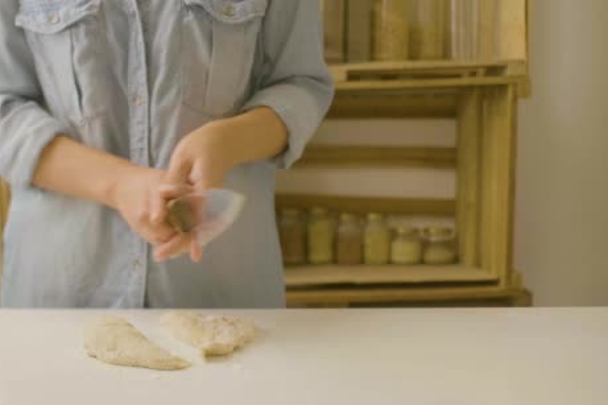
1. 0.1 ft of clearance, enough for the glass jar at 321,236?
No
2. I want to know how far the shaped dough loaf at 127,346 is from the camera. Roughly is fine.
Roughly 4 ft
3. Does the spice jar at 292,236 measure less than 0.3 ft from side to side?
Yes
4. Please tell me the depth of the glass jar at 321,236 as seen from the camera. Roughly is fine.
Roughly 8 ft
